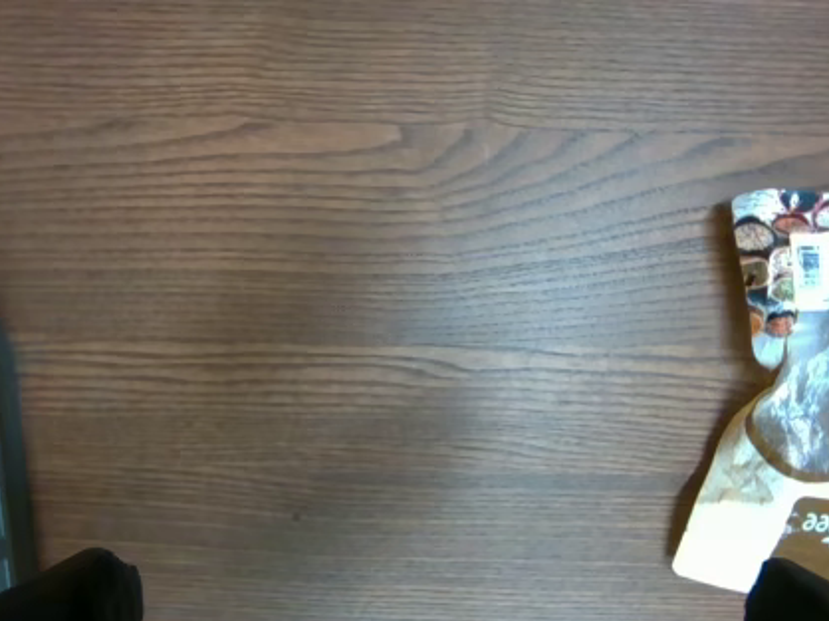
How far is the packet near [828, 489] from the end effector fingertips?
12 in
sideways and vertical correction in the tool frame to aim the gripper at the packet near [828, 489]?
8 in to the right, 5 in down
